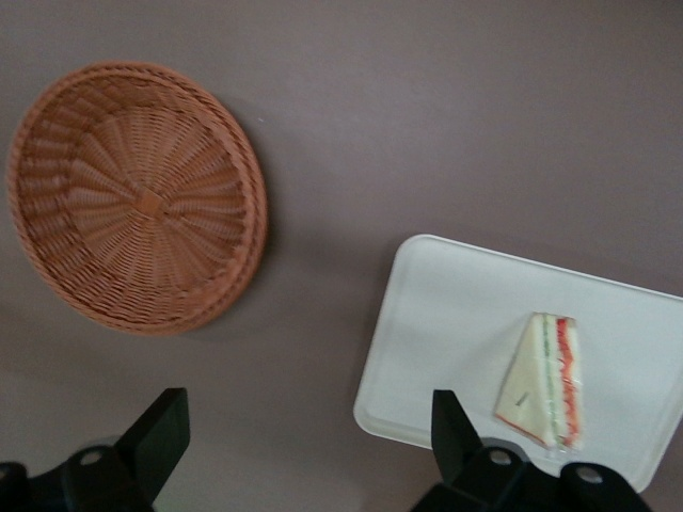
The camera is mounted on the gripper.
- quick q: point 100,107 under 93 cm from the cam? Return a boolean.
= True
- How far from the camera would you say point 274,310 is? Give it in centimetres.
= 51.2
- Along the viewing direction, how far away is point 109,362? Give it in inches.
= 21.6
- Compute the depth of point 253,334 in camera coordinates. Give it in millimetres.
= 521
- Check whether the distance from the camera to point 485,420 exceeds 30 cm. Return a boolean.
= True
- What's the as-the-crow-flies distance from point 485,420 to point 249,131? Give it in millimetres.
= 452
